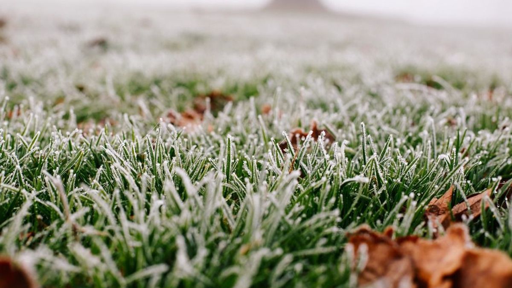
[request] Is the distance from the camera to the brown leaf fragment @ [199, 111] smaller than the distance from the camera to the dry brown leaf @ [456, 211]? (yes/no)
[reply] no
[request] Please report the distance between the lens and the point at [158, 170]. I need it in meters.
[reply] 0.541 m
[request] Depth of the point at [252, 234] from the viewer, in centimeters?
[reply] 45.8 cm
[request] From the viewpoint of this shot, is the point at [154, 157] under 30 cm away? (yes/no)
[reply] no
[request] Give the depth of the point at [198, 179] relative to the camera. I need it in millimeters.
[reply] 555 mm
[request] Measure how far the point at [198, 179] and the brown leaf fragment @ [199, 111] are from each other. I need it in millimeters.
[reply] 341 mm
